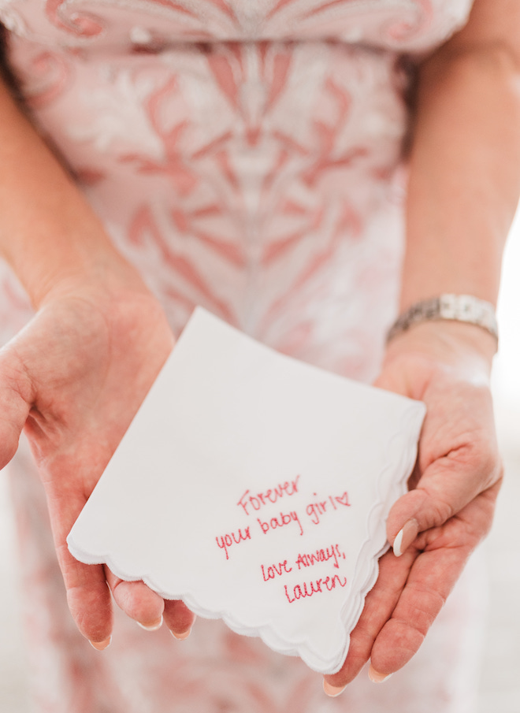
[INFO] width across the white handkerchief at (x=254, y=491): 0.137 m.
